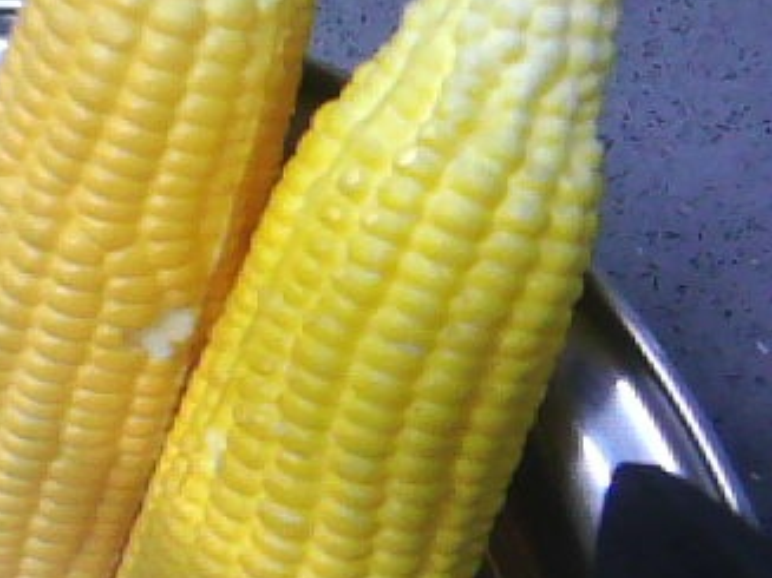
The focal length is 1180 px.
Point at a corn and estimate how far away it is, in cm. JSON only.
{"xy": [364, 395], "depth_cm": 13.0}
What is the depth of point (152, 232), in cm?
14.5
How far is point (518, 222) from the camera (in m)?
0.132
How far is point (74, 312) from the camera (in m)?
0.149
